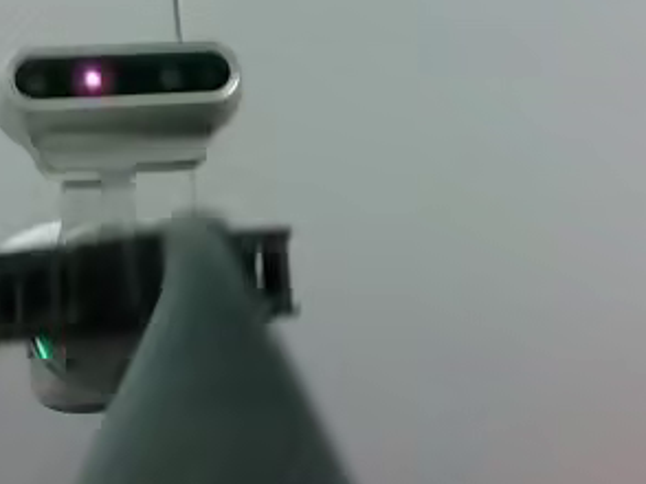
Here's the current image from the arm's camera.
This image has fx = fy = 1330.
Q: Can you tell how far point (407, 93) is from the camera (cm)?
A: Somewhere near 84.8 cm.
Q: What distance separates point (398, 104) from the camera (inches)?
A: 33.3 in.
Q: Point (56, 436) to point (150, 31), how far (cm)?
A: Straight line: 24.7 cm.
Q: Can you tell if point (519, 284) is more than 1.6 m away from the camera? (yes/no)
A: no
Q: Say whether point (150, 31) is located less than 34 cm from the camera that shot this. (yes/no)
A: no
